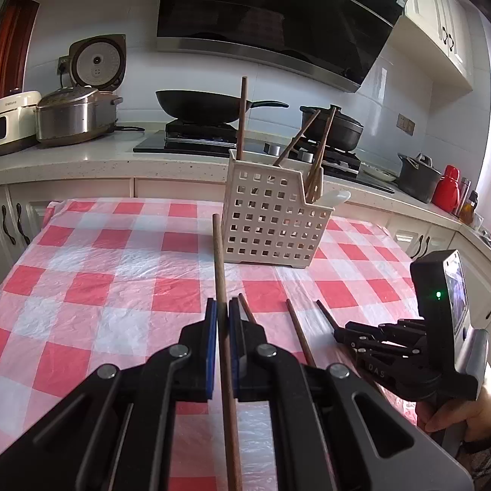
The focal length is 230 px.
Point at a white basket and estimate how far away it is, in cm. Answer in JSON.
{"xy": [274, 223], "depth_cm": 30.0}
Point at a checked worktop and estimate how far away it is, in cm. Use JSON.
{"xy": [103, 287], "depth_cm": 25.7}
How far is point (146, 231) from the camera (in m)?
0.377
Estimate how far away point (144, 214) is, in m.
0.423
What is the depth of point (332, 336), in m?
0.242
